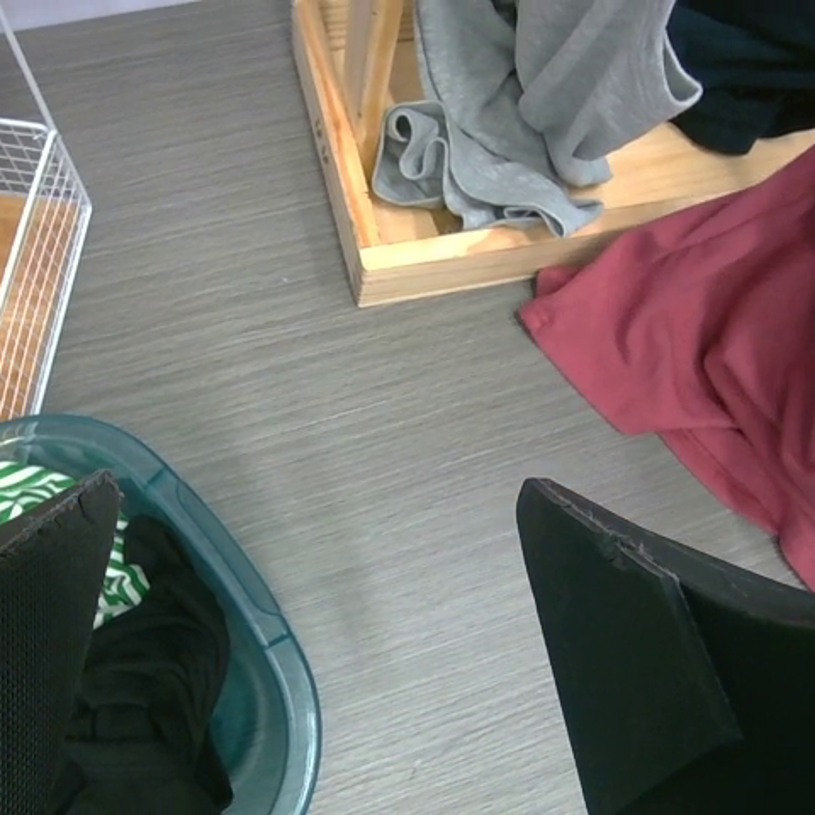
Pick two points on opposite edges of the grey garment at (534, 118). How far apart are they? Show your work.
True span ≈ 16.6 cm
Edge pixels: (386, 118), (668, 118)
Span in pixels = 668 - 386 = 282 px
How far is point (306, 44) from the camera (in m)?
0.468
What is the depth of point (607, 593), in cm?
10.5
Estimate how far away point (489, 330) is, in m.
0.462
